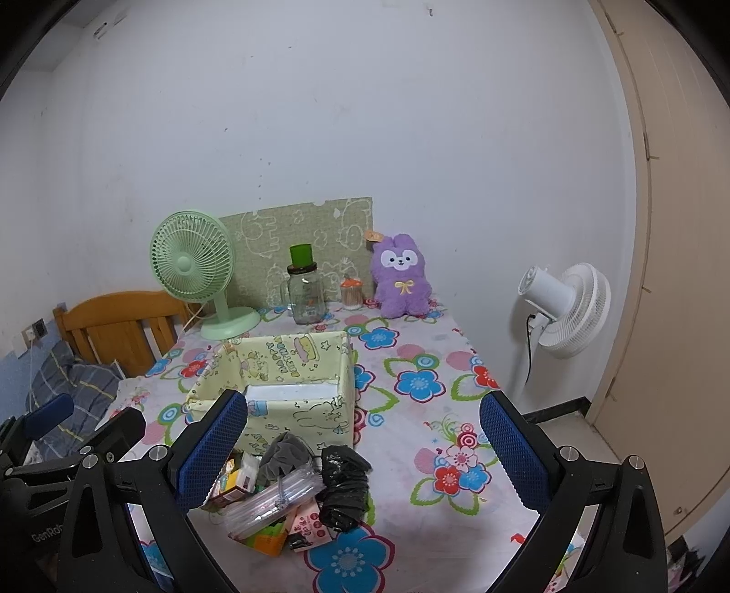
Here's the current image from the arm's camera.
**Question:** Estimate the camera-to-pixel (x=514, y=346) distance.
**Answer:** 89.9 cm

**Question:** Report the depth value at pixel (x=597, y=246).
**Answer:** 75.5 cm

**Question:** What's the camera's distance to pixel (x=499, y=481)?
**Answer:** 24.8 cm

